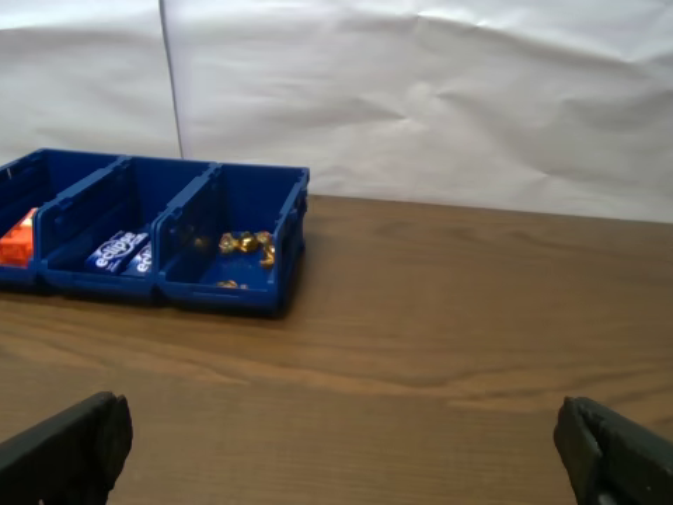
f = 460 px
How far ahead along the tool axis is the blue plastic tray at x=100, y=195 from the TCP?
A. 73 mm
B. 155 mm
C. 331 mm
D. 34 mm
C.
I need to center on the blue plastic tray at x=100, y=195. Shift left or right?
A. right
B. left
B.
